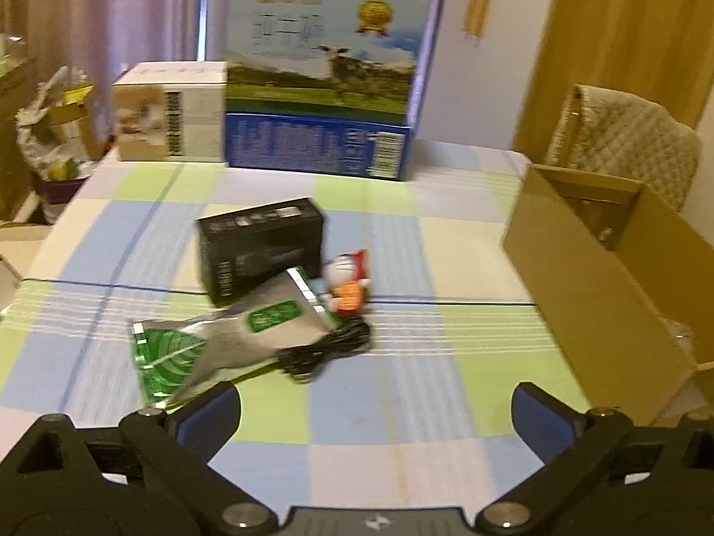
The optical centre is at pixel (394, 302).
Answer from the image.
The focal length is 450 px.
What is the position of the small packet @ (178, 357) in inches, measured from the camera along the axes x right, y down, z forward?
(-6.5, 2.5, 13.5)
